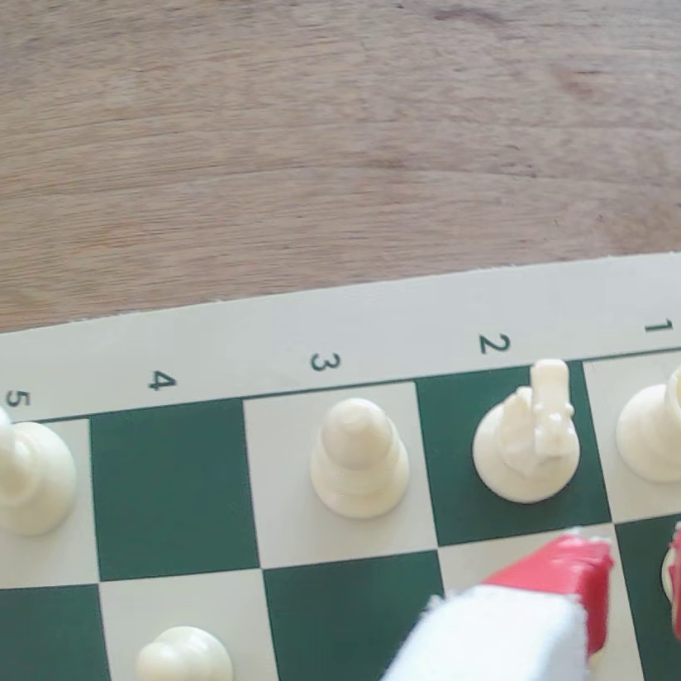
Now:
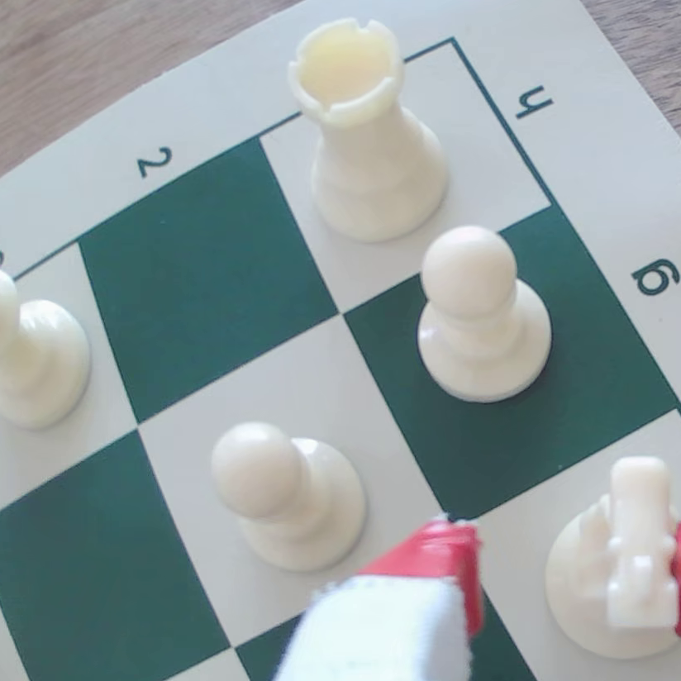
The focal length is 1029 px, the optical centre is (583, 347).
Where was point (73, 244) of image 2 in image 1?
[410, 381]
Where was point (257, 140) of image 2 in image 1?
[581, 363]
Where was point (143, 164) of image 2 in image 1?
[484, 342]
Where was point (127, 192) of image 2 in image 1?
[466, 360]
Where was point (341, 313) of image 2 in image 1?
[613, 523]
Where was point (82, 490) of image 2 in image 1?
[380, 579]
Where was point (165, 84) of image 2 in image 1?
[514, 277]
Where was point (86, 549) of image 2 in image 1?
[372, 623]
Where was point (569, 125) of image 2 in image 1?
out of view
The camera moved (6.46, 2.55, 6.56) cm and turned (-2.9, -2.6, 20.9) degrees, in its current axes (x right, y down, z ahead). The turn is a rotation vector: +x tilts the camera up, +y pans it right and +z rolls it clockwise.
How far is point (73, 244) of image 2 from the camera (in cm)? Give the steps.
Match in image 1: (410, 381)
Lens distortion: too large to triangulate
Depth ~ 15.7 cm
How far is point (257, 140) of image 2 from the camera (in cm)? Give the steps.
Match in image 1: (581, 363)
Lens distortion: too large to triangulate
Depth ~ 16.3 cm
